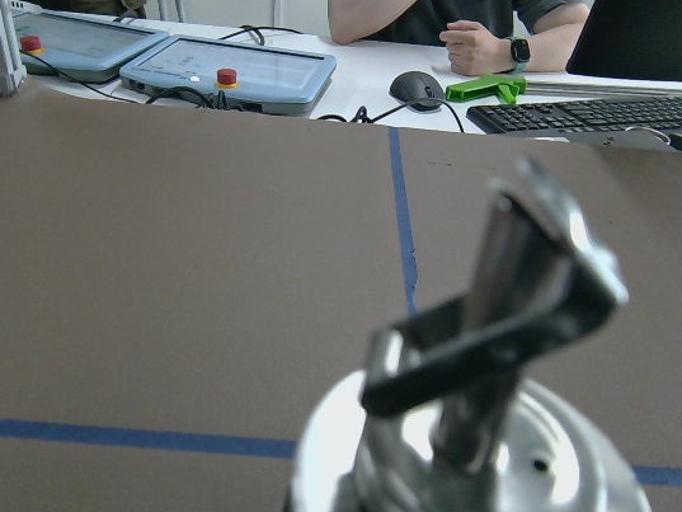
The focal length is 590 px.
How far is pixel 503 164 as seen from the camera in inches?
22.26

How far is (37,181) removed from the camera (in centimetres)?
45.5

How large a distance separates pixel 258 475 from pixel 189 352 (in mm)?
87

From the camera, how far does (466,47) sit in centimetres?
107.3

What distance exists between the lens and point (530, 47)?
3.706ft

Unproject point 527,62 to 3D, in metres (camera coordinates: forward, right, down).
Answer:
(1.118, 0.350, -0.362)

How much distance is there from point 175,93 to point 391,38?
58.8 centimetres

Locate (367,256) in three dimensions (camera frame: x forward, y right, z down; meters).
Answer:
(0.417, 0.019, 0.000)

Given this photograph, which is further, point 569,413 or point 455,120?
point 455,120

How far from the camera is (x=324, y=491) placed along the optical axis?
0.147 m

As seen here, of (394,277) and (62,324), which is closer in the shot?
(62,324)

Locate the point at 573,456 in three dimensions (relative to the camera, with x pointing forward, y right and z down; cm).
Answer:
(15.2, 6.0, 5.2)

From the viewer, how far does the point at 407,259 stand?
419 mm

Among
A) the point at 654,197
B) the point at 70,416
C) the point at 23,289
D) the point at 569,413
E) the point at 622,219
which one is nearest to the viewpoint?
the point at 569,413

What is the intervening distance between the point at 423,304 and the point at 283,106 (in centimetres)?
54.0

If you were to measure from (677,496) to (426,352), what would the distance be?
0.216m

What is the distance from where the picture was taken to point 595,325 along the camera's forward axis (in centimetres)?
12.7

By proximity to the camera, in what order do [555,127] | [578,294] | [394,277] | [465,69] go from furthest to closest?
1. [465,69]
2. [555,127]
3. [394,277]
4. [578,294]

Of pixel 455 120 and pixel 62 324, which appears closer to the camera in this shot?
pixel 62 324

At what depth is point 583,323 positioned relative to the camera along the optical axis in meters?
0.127

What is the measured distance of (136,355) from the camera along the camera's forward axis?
0.318 meters

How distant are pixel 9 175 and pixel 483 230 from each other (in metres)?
0.374

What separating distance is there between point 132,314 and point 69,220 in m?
0.118
